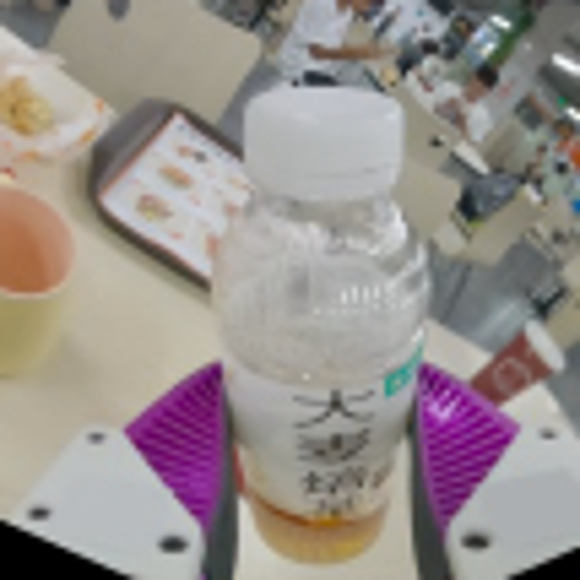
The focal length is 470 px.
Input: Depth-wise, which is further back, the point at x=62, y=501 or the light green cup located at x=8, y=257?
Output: light green cup located at x=8, y=257
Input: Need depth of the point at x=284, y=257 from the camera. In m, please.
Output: 0.099
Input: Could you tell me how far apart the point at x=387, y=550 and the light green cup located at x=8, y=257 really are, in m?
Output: 0.378
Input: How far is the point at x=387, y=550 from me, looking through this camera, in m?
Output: 0.364
